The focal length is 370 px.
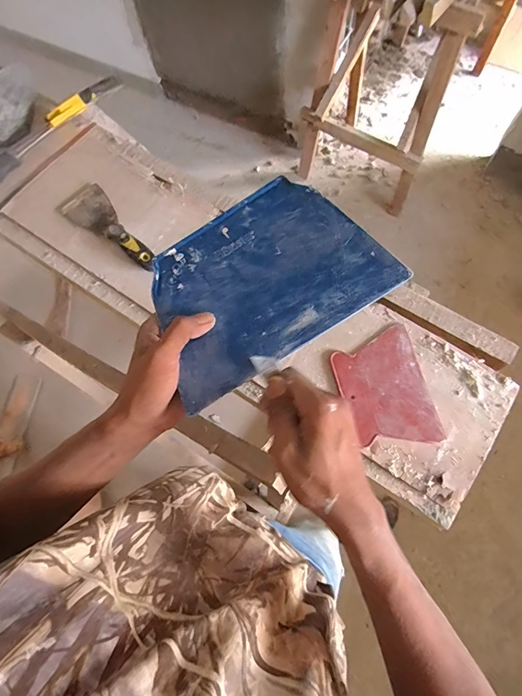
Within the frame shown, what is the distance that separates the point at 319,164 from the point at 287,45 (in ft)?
1.658

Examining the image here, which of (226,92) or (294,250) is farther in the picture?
(226,92)

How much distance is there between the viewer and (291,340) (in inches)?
12.25

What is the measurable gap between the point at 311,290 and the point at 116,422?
0.652 feet

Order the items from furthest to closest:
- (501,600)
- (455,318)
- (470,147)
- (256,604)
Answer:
(470,147) → (501,600) → (455,318) → (256,604)

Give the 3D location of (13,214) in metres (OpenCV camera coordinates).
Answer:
(-0.407, -0.219, 0.641)

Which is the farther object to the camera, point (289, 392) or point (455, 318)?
point (455, 318)

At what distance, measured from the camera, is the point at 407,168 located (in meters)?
1.554

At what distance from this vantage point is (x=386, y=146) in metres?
1.536

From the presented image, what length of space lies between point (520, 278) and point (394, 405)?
4.319 ft

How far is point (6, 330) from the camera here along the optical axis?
103.3cm

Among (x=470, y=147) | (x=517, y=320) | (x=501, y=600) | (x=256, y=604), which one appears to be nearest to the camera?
(x=256, y=604)

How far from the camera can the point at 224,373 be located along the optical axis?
0.318 metres

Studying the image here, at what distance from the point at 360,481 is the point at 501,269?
157.7 cm

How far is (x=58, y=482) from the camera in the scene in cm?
33.9

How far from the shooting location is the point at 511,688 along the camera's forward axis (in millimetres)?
1163

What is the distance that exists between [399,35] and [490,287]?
1.713m

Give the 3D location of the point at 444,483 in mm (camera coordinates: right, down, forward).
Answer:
(239, 177, 461)

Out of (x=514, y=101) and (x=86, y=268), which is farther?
(x=514, y=101)

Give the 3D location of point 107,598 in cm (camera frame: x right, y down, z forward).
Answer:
(-10.5, 17.3, 25.5)

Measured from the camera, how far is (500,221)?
4.949ft

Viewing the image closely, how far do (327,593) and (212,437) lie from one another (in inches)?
10.57

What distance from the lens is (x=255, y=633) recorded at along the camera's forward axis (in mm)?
282
